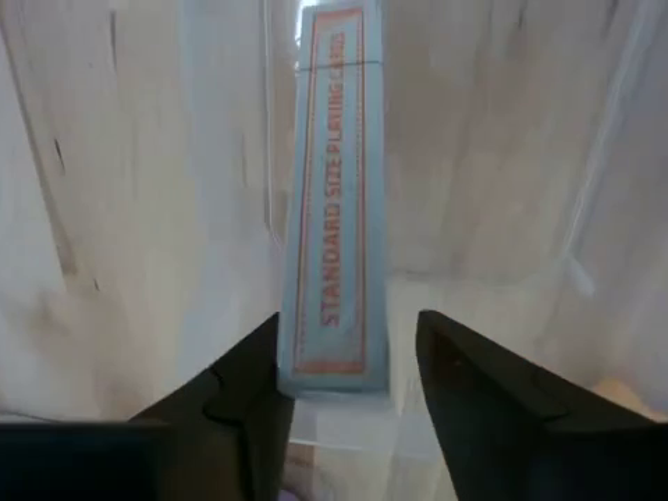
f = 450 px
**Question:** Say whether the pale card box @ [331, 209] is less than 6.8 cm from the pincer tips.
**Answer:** Yep

